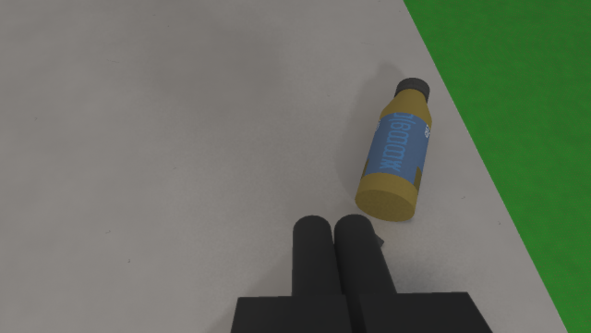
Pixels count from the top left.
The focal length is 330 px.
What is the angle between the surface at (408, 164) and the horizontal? 21°
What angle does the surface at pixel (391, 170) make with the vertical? 81°
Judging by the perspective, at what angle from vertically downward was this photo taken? 33°
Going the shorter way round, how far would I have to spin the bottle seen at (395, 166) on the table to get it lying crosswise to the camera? 70°
